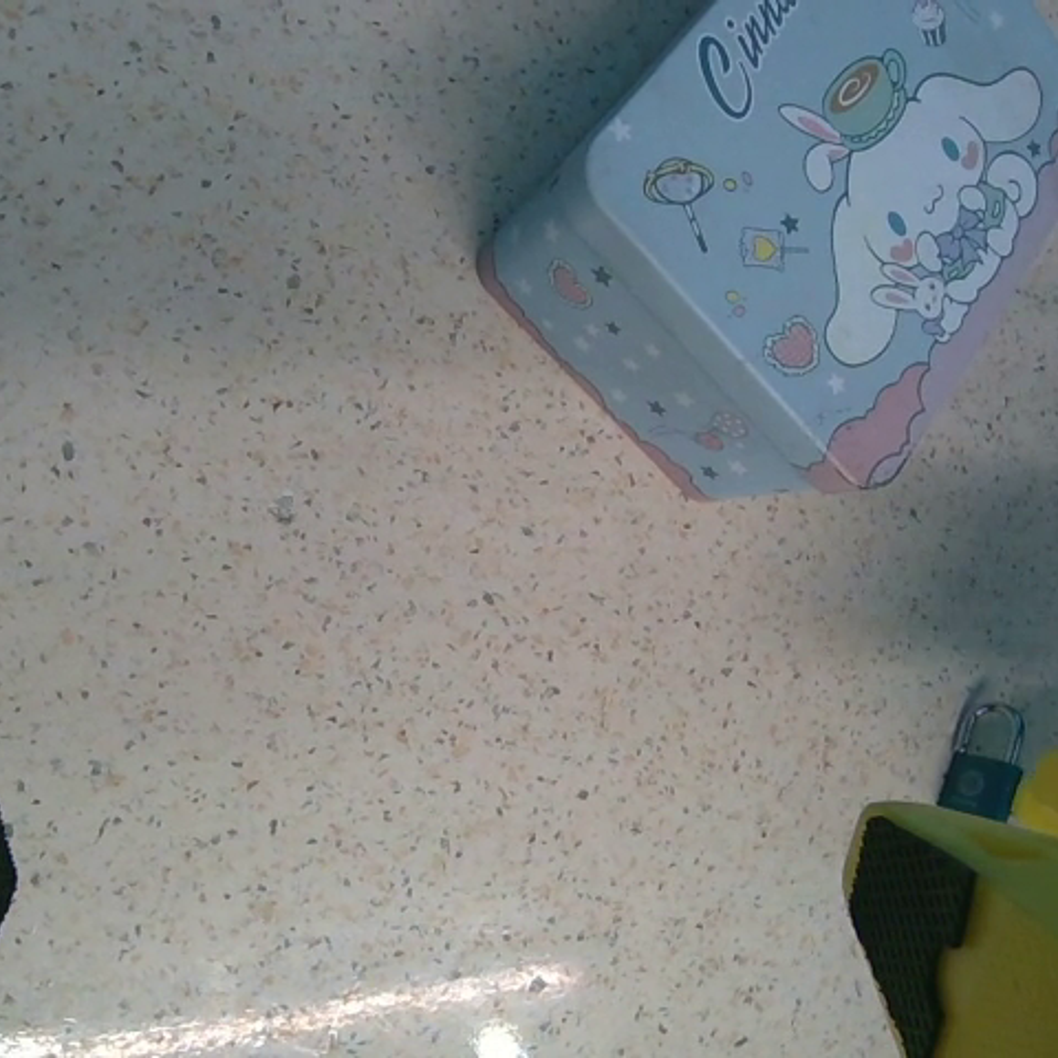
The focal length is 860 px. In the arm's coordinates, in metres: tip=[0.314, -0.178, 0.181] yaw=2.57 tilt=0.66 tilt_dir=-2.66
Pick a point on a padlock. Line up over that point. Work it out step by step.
Padlock: pixel (979, 783)
Going straight down, the gripper lands at: (218, 693)
Offset right in the picture ≈ 0.291 m
Offset up in the picture ≈ -0.044 m
Picture right, in the arm's axes = (cos(yaw), sin(yaw)) = (cos(2.57), sin(2.57)) = (-0.841, 0.541)
Picture up, in the arm's axes = (-sin(yaw), cos(yaw)) = (-0.541, -0.841)
Move = offset right × picture right + offset up × picture up = 0.291 × (-0.841, 0.541) + (-0.044) × (-0.541, -0.841) = (-0.221, 0.194) m
New position = tip + move = (0.314, -0.178) + (-0.221, 0.194) = (0.093, 0.016) m
Length of the move = √((-0.221)² + 0.194²) = 0.294 m
Lined up already (within 0.02 m)? 0.294 ≥ 0.02, so no
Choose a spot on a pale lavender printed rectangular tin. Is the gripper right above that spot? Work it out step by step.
Pale lavender printed rectangular tin: pixel (779, 252)
Going straight down, the gripper lands at: (218, 693)
Offset right in the picture ≈ 0.138 m
Offset up in the picture ≈ 0.122 m
Picture right, in the arm's axes = (cos(yaw), sin(yaw)) = (cos(2.57), sin(2.57)) = (-0.841, 0.541)
Picture up, in the arm's axes = (-sin(yaw), cos(yaw)) = (-0.541, -0.841)
Move = offset right × picture right + offset up × picture up = 0.138 × (-0.841, 0.541) + 0.122 × (-0.541, -0.841) = (-0.182, -0.028) m
New position = tip + move = (0.314, -0.178) + (-0.182, -0.028) = (0.132, -0.206) m
Length of the move = √((-0.182)² + (-0.028)²) = 0.184 m
Lined up (within 0.02 m)? 0.184 ≥ 0.02, so no
